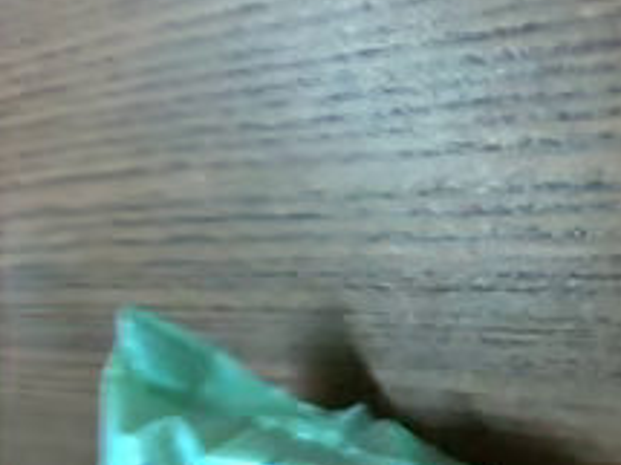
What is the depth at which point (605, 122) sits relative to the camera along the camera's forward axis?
107mm

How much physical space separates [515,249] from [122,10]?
0.082 metres

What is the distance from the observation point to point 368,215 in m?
0.131

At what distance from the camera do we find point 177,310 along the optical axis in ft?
0.519

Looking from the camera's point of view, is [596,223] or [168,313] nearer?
[596,223]

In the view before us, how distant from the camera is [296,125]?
13.9cm

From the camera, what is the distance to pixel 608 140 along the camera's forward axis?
0.350ft

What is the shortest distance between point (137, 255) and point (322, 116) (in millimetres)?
46

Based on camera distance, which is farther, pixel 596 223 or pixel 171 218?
pixel 171 218

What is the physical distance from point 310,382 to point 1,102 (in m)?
0.086

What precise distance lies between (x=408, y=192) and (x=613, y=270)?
3.1cm

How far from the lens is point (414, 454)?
107 mm

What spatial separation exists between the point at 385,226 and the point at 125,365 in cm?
3.9

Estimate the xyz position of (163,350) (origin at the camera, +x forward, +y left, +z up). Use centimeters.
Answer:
(12.8, 1.9, -1.6)

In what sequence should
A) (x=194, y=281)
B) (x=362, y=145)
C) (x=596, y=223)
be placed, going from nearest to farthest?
(x=596, y=223) < (x=362, y=145) < (x=194, y=281)

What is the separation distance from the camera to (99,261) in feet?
0.560

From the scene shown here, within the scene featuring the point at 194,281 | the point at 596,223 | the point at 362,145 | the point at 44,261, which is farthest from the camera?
the point at 44,261

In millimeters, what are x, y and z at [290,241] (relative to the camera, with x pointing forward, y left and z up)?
(141, 2, -1)

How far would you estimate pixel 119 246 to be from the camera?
0.548ft

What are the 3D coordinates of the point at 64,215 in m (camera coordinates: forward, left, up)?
(0.177, 0.042, 0.003)

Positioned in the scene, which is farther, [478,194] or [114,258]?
[114,258]

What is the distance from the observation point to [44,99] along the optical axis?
0.586ft
